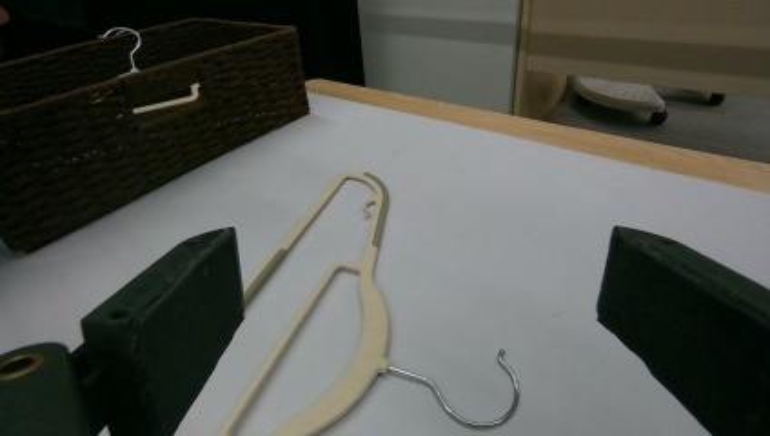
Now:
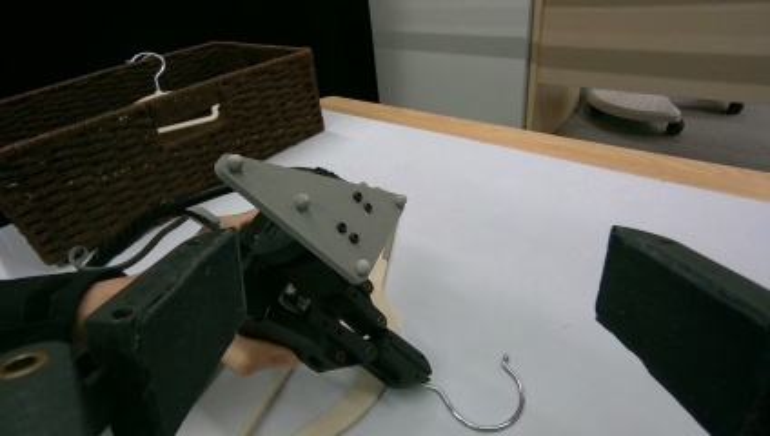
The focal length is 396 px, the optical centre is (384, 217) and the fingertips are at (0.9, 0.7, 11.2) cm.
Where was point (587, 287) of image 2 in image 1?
[581, 276]
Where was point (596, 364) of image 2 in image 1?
[590, 356]
